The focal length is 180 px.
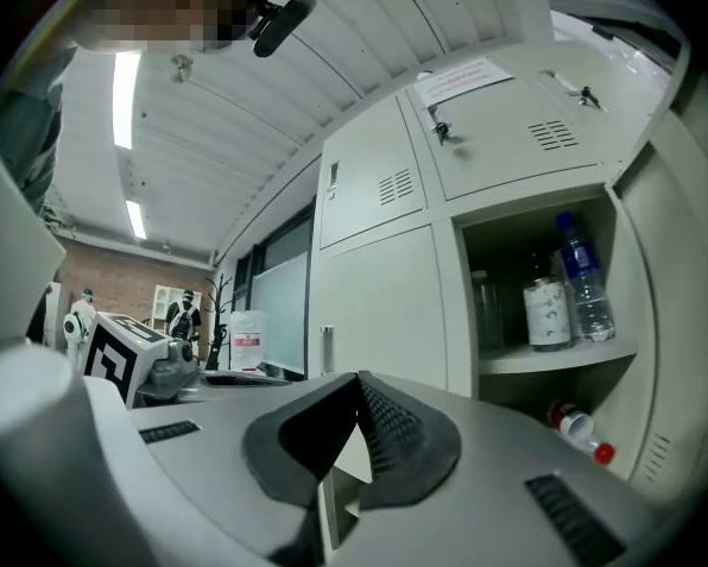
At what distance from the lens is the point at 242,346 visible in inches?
48.18

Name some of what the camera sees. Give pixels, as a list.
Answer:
- upright bottles (550, 312)

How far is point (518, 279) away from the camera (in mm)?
354

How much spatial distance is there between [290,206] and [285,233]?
50.8 centimetres

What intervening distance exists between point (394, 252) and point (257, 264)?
303.8 centimetres

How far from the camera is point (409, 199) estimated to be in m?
0.283

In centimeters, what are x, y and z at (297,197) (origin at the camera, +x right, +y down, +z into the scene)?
(-63.1, -95.3, 185.4)

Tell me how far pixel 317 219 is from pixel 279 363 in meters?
1.916

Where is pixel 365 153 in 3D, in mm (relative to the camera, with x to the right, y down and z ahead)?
(26, -315, 382)

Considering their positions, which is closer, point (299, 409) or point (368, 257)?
point (299, 409)

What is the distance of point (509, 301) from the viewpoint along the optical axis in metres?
0.355

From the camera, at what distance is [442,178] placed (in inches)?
9.75

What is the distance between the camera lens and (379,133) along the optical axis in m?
0.365

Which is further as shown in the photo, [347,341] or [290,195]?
[290,195]

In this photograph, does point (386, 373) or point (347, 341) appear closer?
point (386, 373)

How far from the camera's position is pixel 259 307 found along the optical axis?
2407mm

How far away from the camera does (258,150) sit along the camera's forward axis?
4.793ft

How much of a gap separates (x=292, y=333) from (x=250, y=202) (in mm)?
1898
